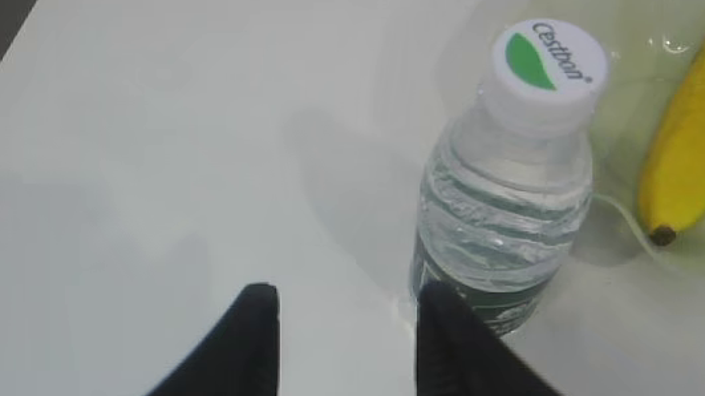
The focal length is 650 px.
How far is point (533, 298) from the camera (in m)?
0.256
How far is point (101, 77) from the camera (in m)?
0.417
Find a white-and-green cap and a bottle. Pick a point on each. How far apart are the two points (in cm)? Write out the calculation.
White-and-green cap: at (545, 85), depth ≈ 17.1 cm
Bottle: at (507, 176), depth ≈ 20.4 cm
Difference across the image ≈ 2.4 cm
Depth difference = 20.4 − 17.1 = 3.3 cm
Straight-line distance = √(difference across the image² + depth difference²) = √(2.4² + 3.3²) = 4.1 cm
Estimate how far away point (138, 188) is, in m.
0.369
